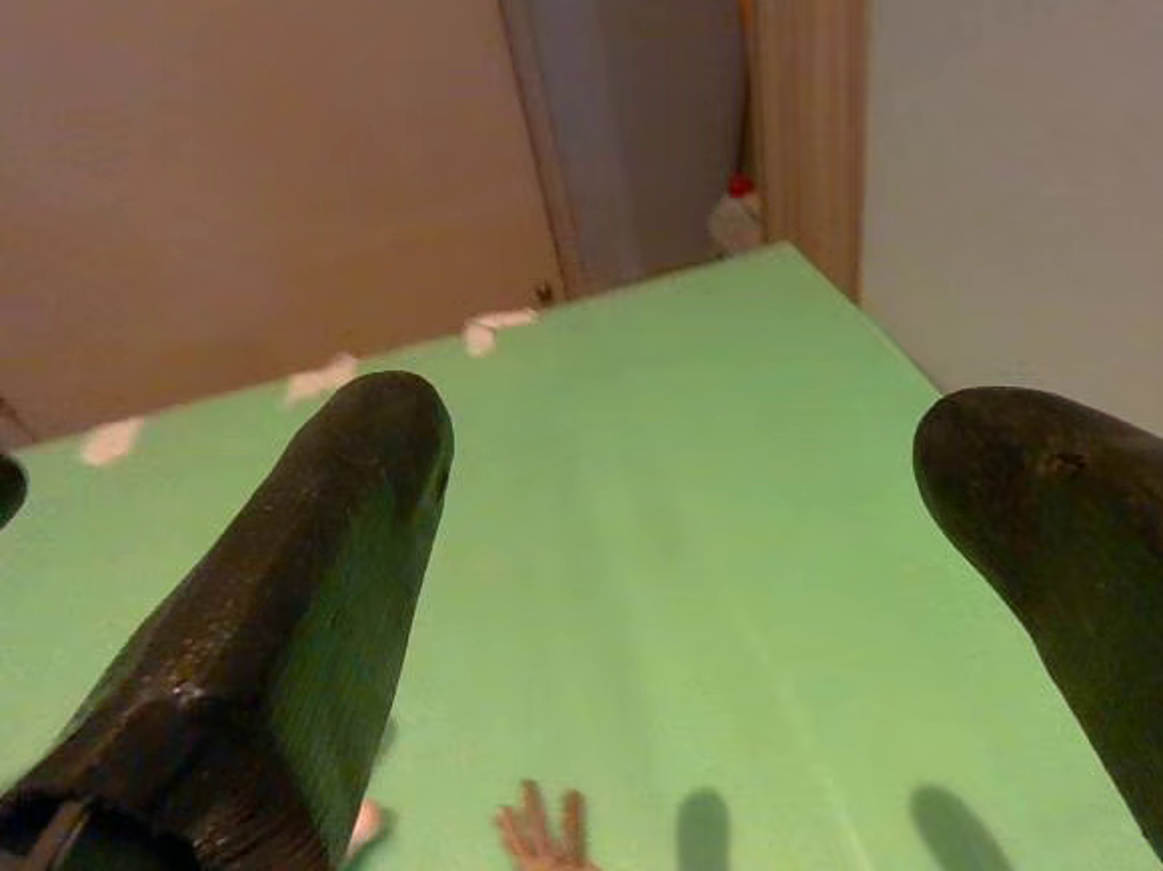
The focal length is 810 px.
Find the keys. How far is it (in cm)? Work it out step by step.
Position in the image: (533, 827)
Opposite edges: (497, 825), (585, 825)
Apparent size = 585 - 497 = 88 px
True size ≈ 3.3 cm
Distance from the camera = focal length · true size / apparent size = 810 · 3.3 / 88 = 30.4 cm
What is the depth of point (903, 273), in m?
0.491
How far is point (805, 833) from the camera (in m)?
0.291
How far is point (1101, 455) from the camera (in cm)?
7.4
